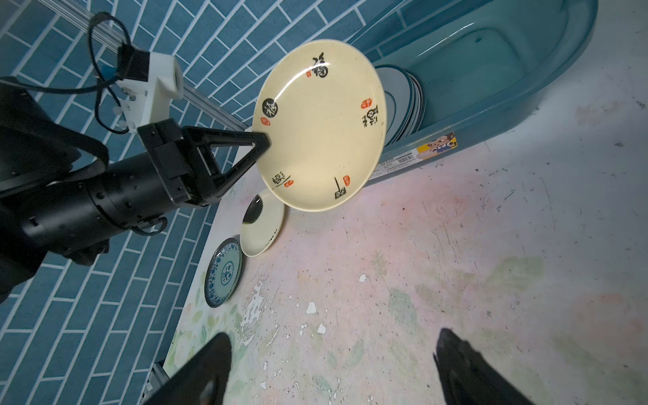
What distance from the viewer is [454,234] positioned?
0.865ft

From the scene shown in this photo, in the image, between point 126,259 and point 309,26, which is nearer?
point 309,26

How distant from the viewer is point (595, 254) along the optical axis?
19.0 cm

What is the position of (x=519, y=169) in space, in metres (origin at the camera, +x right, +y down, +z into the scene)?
(0.208, -0.040, 0.244)

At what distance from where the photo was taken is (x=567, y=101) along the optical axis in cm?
23.8

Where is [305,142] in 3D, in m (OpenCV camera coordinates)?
(-0.022, -0.067, 0.249)

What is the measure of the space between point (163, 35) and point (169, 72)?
0.51 m

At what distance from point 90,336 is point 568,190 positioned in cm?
92.0

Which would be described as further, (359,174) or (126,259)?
(126,259)

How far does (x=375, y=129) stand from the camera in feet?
0.68

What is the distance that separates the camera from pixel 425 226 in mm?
287

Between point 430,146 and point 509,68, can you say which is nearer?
point 430,146

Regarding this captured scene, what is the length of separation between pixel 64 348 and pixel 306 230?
627 mm

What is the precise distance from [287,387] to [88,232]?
1.014 feet

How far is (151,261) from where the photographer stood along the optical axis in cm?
64.3

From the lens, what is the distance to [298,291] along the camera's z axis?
38.8 cm

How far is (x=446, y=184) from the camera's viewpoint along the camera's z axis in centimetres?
28.9
